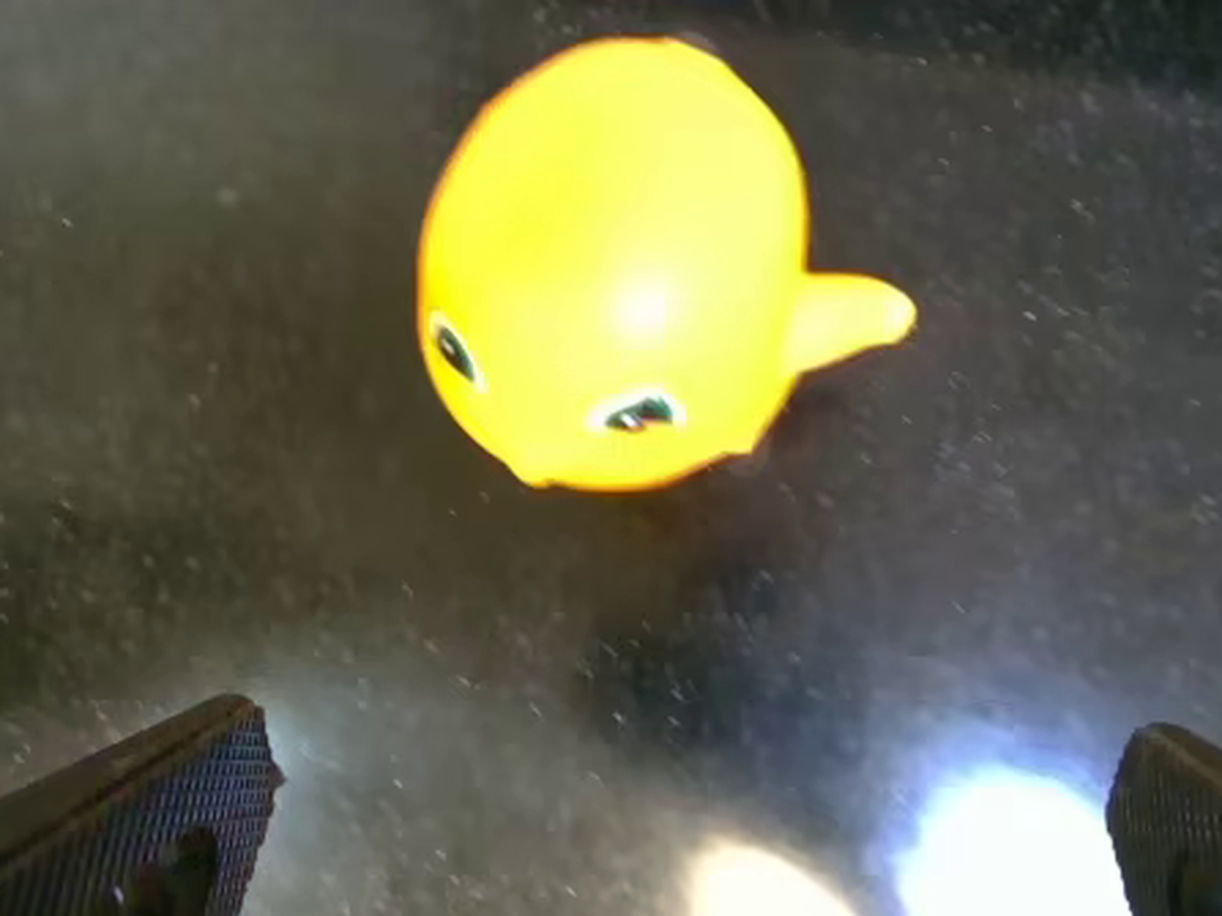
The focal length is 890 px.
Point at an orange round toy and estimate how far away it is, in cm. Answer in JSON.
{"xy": [630, 315], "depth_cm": 12.2}
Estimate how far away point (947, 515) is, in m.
0.25
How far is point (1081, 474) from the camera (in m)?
0.24
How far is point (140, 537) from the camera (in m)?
0.27
